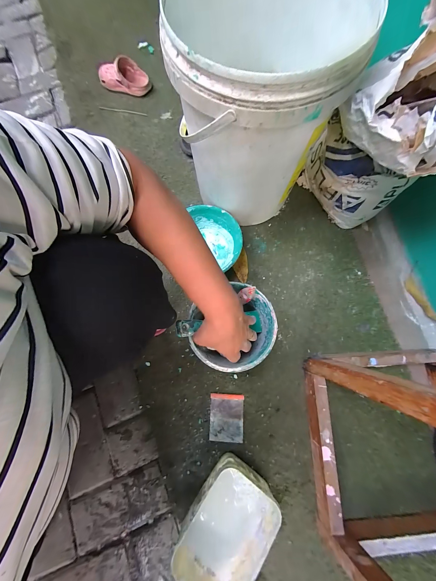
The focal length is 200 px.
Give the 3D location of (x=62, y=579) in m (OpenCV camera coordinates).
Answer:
(-0.326, 0.607, 0.428)

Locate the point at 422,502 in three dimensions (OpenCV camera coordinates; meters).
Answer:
(0.467, 0.484, 0.466)

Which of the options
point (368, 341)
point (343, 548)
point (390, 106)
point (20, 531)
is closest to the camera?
point (20, 531)

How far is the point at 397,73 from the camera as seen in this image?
9.71 inches

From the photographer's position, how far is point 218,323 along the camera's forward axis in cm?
27.6

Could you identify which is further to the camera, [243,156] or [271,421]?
[271,421]

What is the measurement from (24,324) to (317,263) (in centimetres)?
62.5

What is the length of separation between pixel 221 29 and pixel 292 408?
822 mm

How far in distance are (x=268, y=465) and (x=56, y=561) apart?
1.628 ft

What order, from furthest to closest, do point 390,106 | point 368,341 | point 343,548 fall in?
point 368,341 > point 343,548 > point 390,106

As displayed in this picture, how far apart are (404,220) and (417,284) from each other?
0.602 ft

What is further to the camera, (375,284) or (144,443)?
(375,284)

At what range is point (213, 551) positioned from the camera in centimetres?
41.9

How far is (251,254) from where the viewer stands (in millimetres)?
593

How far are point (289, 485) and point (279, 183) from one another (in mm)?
677

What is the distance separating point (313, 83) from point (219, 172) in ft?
0.731

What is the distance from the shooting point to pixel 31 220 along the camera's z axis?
165 mm

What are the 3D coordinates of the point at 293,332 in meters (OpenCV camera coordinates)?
(0.200, 0.111, 0.541)

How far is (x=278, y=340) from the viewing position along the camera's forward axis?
53.8 centimetres

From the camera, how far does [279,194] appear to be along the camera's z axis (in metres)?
0.484

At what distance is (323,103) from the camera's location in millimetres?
275

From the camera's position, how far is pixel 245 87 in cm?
25.5

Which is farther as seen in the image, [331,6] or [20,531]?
[331,6]
